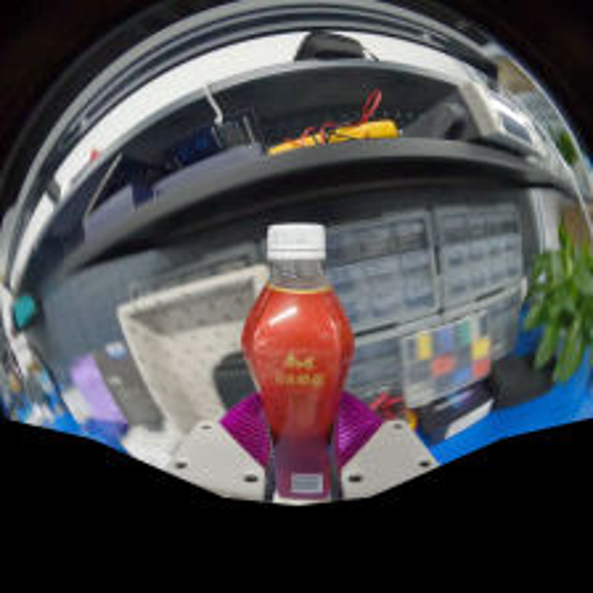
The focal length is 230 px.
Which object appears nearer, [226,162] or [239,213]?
[226,162]

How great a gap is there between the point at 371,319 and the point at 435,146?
281mm

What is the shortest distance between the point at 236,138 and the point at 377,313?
0.381 meters

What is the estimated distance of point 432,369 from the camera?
1.094 ft

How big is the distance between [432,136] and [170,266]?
2.061 ft

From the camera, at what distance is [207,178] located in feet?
0.633

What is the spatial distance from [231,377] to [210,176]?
0.247 metres

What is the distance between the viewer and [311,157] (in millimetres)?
190

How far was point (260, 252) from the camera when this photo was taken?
0.352 metres

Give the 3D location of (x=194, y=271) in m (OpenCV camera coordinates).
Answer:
(-0.171, -0.039, 0.355)

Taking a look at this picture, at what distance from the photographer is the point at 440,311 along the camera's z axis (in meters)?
0.371

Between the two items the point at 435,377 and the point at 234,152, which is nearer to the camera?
the point at 234,152

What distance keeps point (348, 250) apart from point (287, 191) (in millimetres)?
127

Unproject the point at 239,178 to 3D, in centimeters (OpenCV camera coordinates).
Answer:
(-5.6, -11.1, 19.6)

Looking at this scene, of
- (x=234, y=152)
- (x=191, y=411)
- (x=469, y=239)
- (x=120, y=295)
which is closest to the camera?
(x=234, y=152)

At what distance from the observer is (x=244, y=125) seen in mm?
319

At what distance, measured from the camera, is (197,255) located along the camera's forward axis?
1.698ft

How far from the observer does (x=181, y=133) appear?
0.330m

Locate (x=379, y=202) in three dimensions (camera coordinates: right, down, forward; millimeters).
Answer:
(183, -207, 465)

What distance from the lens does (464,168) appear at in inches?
9.43

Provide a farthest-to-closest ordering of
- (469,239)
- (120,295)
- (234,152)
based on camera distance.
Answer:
(120,295)
(469,239)
(234,152)

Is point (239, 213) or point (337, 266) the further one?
point (239, 213)

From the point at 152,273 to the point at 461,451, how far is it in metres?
0.800
